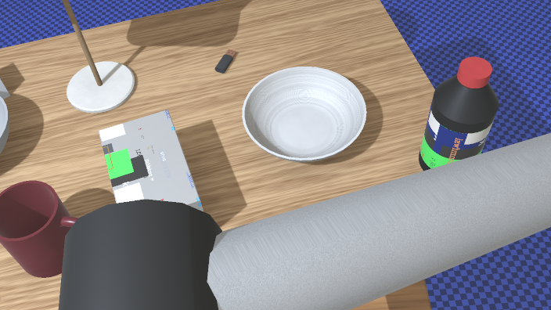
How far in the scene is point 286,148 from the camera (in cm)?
69.4

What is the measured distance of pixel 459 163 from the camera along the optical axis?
0.349 m

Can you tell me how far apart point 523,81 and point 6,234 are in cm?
144.7

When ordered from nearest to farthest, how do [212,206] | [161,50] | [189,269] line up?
1. [189,269]
2. [212,206]
3. [161,50]

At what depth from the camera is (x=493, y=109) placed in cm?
57.8

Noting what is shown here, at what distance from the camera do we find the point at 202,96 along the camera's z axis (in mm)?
757

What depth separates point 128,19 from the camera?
6.161 feet

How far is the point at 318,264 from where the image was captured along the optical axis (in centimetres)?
27.3

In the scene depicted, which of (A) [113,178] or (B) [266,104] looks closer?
(A) [113,178]

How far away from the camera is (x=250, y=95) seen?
704mm

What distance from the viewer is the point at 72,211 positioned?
659 millimetres

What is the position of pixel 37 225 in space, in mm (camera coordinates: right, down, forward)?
(-264, 78, 642)

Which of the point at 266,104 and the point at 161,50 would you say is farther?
the point at 161,50

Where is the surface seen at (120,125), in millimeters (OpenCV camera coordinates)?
(-170, -32, 638)

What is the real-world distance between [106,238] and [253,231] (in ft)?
0.227

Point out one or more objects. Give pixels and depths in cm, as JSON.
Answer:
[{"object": "mug", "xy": [26, 218], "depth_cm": 62.4}, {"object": "plug", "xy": [225, 61], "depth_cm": 78.2}]

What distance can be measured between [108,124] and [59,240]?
7.84 inches

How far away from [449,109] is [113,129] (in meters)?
0.355
